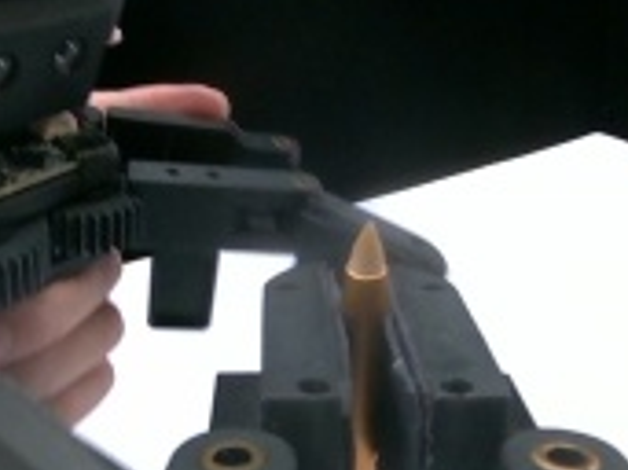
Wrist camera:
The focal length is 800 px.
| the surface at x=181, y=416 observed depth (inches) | 15 |
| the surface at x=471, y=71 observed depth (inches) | 42 |
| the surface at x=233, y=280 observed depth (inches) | 20 |
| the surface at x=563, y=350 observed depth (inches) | 16 |
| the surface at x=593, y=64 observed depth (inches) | 45 |
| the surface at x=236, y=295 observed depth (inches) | 19 |
